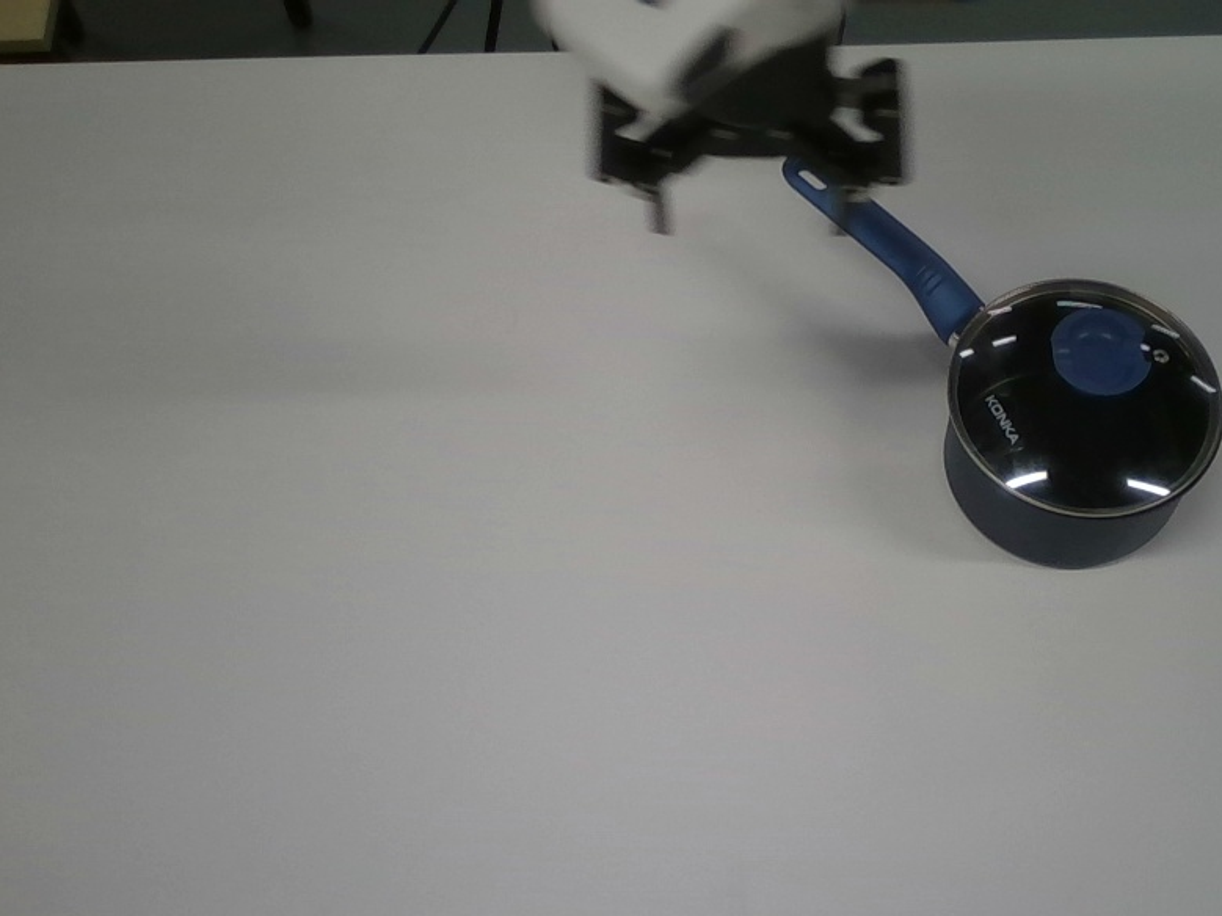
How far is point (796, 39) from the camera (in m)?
0.567
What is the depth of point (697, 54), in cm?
52.8
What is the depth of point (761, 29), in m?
0.537
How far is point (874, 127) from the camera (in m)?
0.643
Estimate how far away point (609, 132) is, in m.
0.643
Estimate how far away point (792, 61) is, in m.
0.575
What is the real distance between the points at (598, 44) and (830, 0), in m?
0.097
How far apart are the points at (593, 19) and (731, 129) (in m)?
0.125
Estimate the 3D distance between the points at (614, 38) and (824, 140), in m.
0.167
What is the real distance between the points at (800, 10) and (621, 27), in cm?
7.2
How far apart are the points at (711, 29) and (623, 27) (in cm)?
3.2
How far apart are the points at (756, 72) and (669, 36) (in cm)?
6.9
